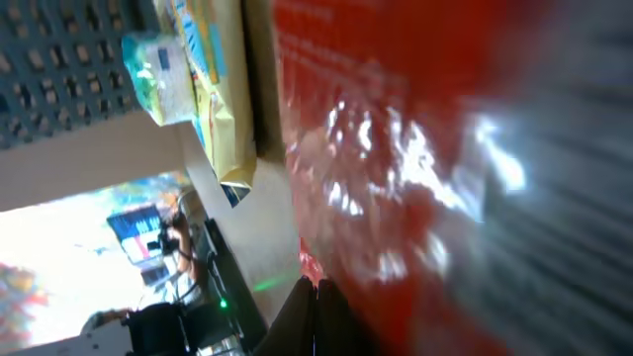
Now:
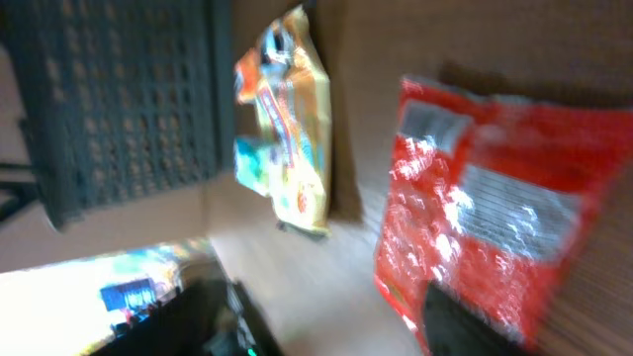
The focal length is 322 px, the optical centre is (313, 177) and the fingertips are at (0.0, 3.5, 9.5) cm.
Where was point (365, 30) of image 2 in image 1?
out of view
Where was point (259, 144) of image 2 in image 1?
[139, 41]
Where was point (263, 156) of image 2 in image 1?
[144, 61]
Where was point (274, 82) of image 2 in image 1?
out of view
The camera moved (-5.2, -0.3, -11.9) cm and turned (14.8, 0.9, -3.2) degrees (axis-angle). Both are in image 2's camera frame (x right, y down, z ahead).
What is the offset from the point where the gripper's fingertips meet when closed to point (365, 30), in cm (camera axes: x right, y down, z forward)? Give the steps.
Same point in image 1: out of view, so can't triangulate
Depth: about 23.4 cm
Right of the camera = (x - centre x) * depth / focal length = (365 - 313) * 23.4 / 322 = 3.8 cm
Down from the camera = (y - centre y) * depth / focal length = (30 - 177) * 23.4 / 322 = -10.7 cm
Offset = (right, down, depth) - fingertips = (3.8, -10.7, 23.4) - (0.0, 3.5, 9.5) = (3.8, -14.2, 13.9) cm
Between the fingers? no
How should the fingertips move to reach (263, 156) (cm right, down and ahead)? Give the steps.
Same point in image 1: (144, 61)
Lens distortion: small
Without the rotation = (144, 61) rotated by (-14.8, -0.9, 3.2) degrees = (152, 139)
Shift in x = 152 - 263 = -111 px
Pixels from centre = 152 - 313 = -161 px
Depth = (focal length * move right - pixels from centre * move ahead) / shift = (322 * (-5.2) - (-161) * (-11.9)) / (-111) = (-1674.4 - 1915.9) / (-111) = -3590.3 / (-111) = 32.3 cm
Right of the camera = (x - centre x) * depth / focal length = (263 - 313) * 32.3 / 322 = -5.0 cm
Down from the camera = (y - centre y) * depth / focal length = (156 - 177) * 32.3 / 322 = -2.1 cm
Offset = (right, down, depth) - fingertips = (-5.0, -2.1, 32.3) - (0.0, 3.5, 9.5) = (-5.0, -5.6, 22.8) cm
Between the fingers? no
